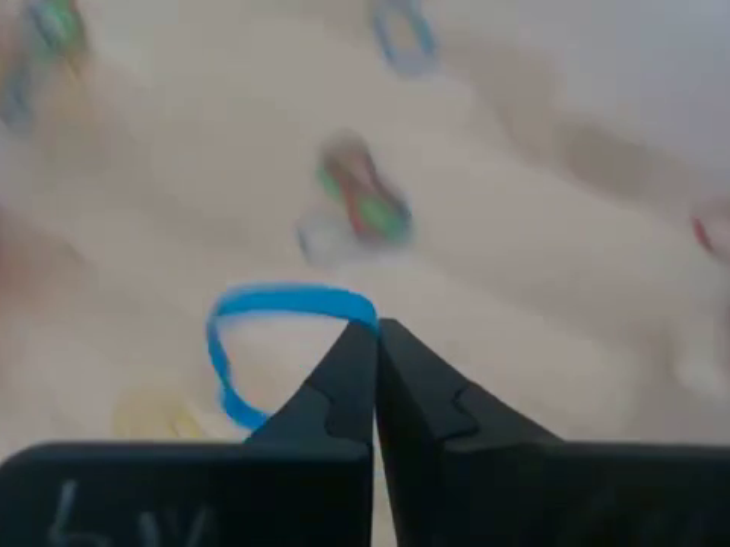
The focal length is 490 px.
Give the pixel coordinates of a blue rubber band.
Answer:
(279, 304)

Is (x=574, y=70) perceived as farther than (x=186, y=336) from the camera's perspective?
Yes

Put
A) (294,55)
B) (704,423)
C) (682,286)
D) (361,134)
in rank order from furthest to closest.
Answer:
(294,55), (361,134), (682,286), (704,423)

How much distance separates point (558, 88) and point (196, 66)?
10.49 inches

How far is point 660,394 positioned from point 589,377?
1.48 inches

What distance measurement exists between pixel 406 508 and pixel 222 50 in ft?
1.25

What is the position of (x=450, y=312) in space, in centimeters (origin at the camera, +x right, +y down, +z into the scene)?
(5.1, 2.3, 30.4)

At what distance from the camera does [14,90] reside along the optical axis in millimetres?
369

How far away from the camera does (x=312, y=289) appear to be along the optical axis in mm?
310

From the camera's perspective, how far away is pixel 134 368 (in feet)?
0.97

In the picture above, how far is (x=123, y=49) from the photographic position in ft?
1.24

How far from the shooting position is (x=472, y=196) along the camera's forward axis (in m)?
0.33

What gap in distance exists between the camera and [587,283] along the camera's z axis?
30.8cm

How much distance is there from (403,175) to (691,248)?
179 mm

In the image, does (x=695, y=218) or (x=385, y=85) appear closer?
(x=695, y=218)

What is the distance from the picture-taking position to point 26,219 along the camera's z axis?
0.33 m

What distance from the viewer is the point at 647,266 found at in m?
0.31

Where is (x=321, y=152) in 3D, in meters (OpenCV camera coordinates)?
(-0.031, -0.084, 0.342)
